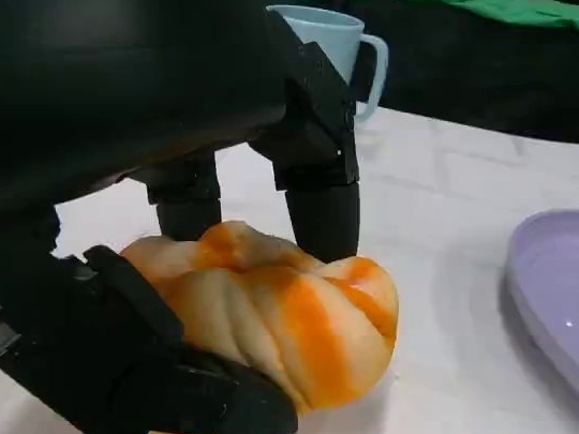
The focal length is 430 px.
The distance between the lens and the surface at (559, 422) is 173 mm.
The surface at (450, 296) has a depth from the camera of 234 mm.
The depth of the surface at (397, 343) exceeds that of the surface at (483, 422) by 31 mm.
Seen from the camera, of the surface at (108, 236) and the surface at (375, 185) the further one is the surface at (375, 185).
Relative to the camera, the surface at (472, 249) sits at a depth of 276 mm.
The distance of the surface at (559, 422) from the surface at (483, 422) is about 35 mm.
